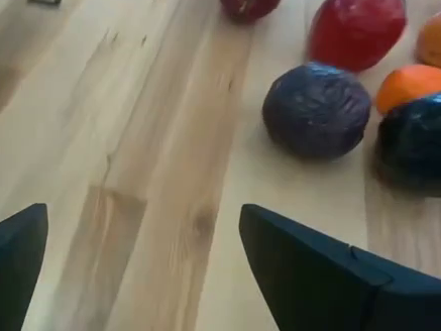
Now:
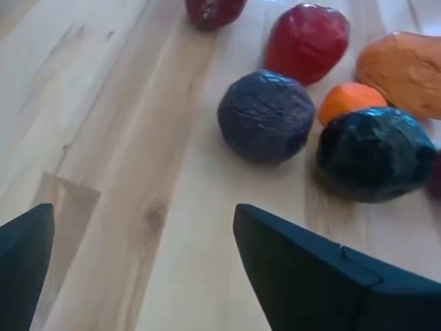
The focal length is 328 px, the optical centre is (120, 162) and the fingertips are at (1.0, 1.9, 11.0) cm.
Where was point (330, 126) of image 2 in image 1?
[390, 116]
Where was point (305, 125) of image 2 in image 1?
[361, 118]
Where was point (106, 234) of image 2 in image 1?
[156, 242]
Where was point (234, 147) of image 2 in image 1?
[283, 146]
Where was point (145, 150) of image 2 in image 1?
[189, 155]
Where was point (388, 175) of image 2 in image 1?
out of view
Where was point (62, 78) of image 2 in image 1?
[100, 88]
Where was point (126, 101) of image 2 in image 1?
[166, 106]
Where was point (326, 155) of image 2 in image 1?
[388, 148]
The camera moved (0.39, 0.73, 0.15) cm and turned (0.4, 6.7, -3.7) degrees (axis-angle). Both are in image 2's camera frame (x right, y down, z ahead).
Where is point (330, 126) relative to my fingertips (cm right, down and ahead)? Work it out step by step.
Same point in image 1: (390, 116)
Lens distortion: small
With the camera's turn undone = (390, 116) rotated by (-0.4, -6.7, 3.7) degrees = (333, 137)
Parallax in y = 137 - 126 = 11 px
Pixels from centre = 137 - 162 = -25 px
Depth = (focal length * move down - pixels from centre * move ahead) / parallax = (328 * 0.73 - (-25) * 0.15) / 11 = (239.44 - (-3.75)) / 11 = 243.19 / 11 = 22.1 cm
Right of the camera: about 14.3 cm
Down from the camera: about -2.4 cm
From the fingertips = (right, down, depth) - fingertips = (14.3, -2.4, 22.1) - (1.0, 1.9, 11.0) = (13.3, -4.3, 11.1) cm
Between the fingers? no
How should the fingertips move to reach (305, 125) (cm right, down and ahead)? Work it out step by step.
Same point in image 1: (361, 118)
Lens distortion: small
With the camera's turn undone = (361, 118) rotated by (-0.4, -6.7, 3.7) degrees = (308, 137)
Parallax in y = 137 - 125 = 12 px
Pixels from centre = 137 - 162 = -25 px
Depth = (focal length * move down - pixels from centre * move ahead) / parallax = (328 * 0.73 - (-25) * 0.15) / 12 = (239.44 - (-3.75)) / 12 = 243.19 / 12 = 20.3 cm
Right of the camera = (x - centre x) * depth / focal length = (305 - 120) * 20.3 / 328 = 11.4 cm
Down from the camera = (y - centre y) * depth / focal length = (125 - 162) * 20.3 / 328 = -2.3 cm
From the fingertips = (right, down, depth) - fingertips = (11.4, -2.3, 20.3) - (1.0, 1.9, 11.0) = (10.4, -4.2, 9.3) cm
Between the fingers? no
